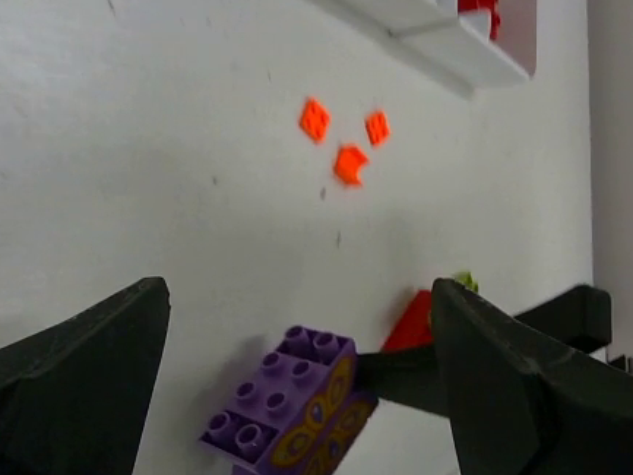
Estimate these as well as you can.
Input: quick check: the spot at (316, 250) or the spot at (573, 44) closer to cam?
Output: spot at (316, 250)
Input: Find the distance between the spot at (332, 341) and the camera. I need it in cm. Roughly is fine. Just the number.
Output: 22
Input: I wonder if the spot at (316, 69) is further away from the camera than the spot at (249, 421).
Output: Yes
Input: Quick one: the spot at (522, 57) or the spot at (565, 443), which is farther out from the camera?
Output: spot at (522, 57)
